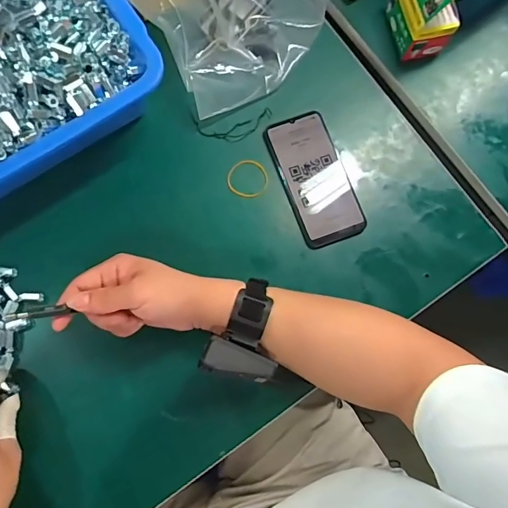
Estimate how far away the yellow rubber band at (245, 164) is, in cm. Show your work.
Opposite edges: (226, 179), (268, 179)
Actual size parallel to the image plane ~ 4.9 cm
Size in pixels = 268 - 226 = 42 px
Focal length ~ 420 px
Depth = focal length * actual size / size in pixels = 420 * 4.9 / 42 = 49.0 cm
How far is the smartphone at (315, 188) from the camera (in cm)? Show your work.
Opposite edges: (291, 118), (339, 241)
Actual size parallel to the image plane ~ 15.2 cm
Size in pixels = sqrt((339 - 291)**2 + (241 - 118)**2) = 132 px
Depth = focal length * actual size / size in pixels = 420 * 15.2 / 132 = 48.4 cm
